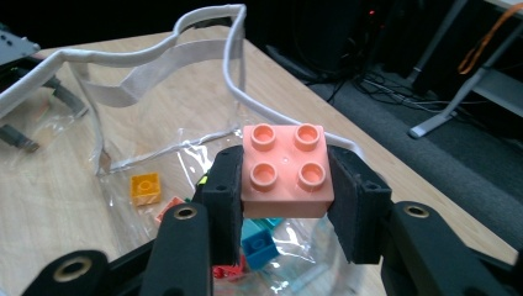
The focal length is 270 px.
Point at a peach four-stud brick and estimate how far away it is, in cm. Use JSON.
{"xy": [288, 191], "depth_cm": 8.9}
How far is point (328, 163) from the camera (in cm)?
9.6
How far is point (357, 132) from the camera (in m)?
0.492
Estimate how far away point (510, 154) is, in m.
1.664
